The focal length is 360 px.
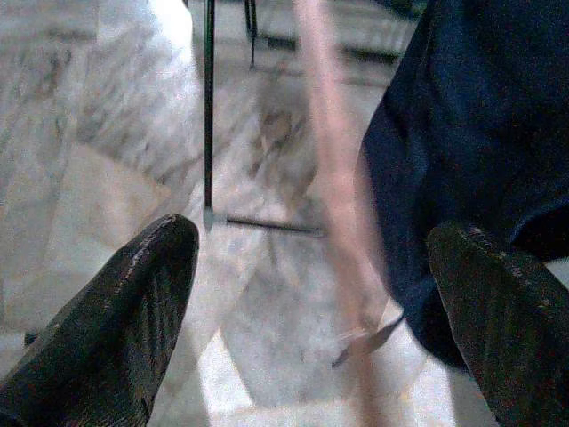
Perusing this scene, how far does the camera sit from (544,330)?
0.062 meters

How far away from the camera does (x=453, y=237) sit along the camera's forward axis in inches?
3.47

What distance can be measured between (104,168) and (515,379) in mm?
948

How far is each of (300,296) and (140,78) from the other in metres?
0.781

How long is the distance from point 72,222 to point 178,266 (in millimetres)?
844

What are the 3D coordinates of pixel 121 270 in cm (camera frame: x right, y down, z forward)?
(-3.1, 1.1, 6.7)

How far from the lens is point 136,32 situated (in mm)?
1156

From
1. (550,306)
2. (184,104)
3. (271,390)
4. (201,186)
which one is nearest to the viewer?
(550,306)

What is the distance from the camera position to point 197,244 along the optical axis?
0.098 meters

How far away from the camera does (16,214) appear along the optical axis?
0.793 meters

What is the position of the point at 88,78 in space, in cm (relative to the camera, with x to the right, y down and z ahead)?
(-56.2, -37.3, 101.7)

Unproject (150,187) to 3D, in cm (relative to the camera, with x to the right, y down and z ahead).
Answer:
(-32.3, -5.4, 85.9)

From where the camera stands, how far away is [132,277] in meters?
0.066

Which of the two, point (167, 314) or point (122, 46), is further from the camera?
point (122, 46)

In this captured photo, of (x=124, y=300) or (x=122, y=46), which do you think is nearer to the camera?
(x=124, y=300)

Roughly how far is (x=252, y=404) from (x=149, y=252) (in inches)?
26.72

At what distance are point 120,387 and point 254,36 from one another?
1.191 meters

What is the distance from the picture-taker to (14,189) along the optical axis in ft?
2.688

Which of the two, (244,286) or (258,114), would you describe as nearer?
(244,286)

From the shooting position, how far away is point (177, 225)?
0.087 metres

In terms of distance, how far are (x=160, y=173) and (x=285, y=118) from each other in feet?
1.240

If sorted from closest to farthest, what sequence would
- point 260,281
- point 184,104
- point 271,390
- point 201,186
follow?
point 271,390
point 260,281
point 201,186
point 184,104

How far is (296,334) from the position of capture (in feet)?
2.383
